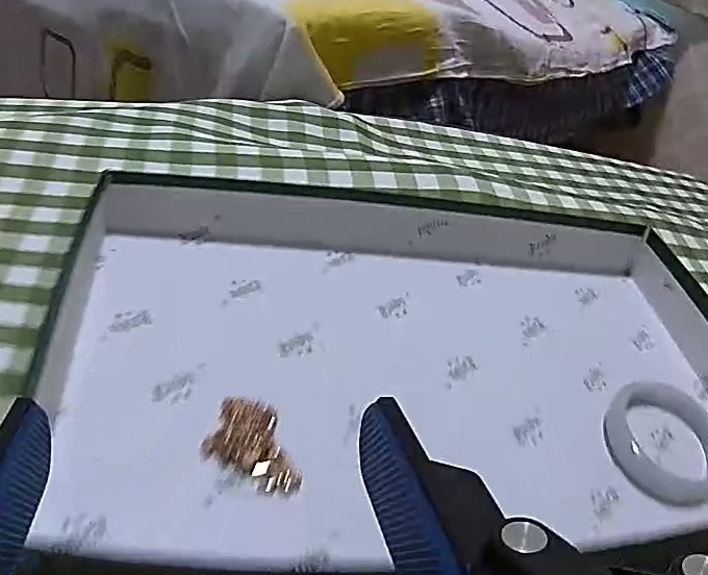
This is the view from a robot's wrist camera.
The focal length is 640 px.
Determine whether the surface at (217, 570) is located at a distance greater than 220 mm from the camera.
no

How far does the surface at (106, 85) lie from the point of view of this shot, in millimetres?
699 mm

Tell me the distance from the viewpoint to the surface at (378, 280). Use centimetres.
32.9 cm

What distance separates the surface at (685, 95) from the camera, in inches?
61.4 in

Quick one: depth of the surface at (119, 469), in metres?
0.204 m

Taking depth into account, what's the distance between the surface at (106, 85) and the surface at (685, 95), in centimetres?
153.1 cm

